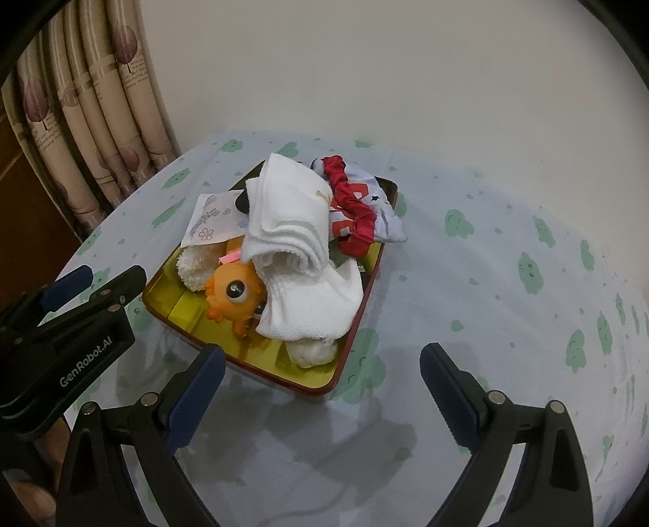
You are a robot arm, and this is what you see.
[request] What is the depth value of the tray near (170,300) (cm)? Digits only.
[reply] 20.6
[request] Please compare the surface at (230,268) and the bench near (507,284) and say which is nearer to the camera.
[reply] surface at (230,268)
[request] Depth of the surface at (291,437) from the viewer (cm)? Digits only.
[reply] 15.3
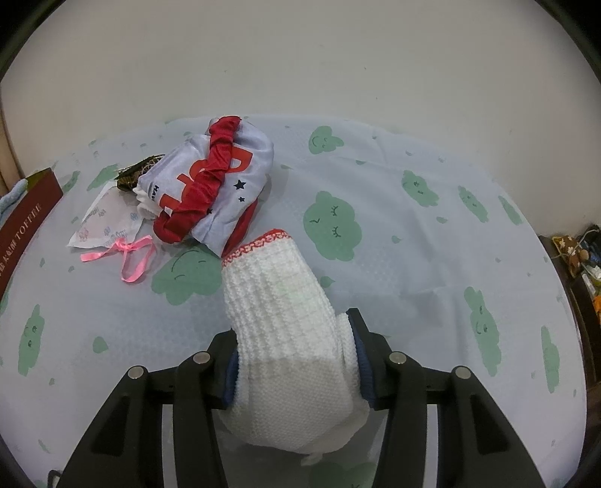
[request] What is the depth value of the printed paper sachet near (109,222) (cm)? Digits only.
[reply] 14.6
[request] Please compare the pink ribbon near (132,259) and the surface at (387,364) and say which is nearer to the camera.
[reply] surface at (387,364)
[request] Depth of the surface at (217,92) from the viewer (cm)? Digits only.
[reply] 26.6
